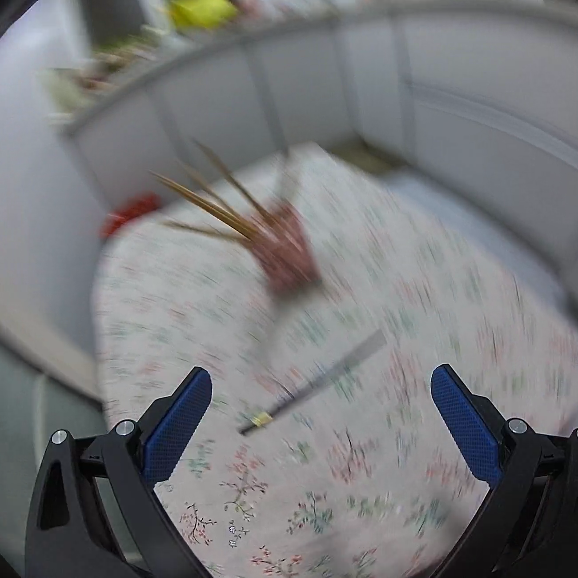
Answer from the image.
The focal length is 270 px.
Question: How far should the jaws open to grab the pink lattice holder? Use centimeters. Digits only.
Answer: 6.4

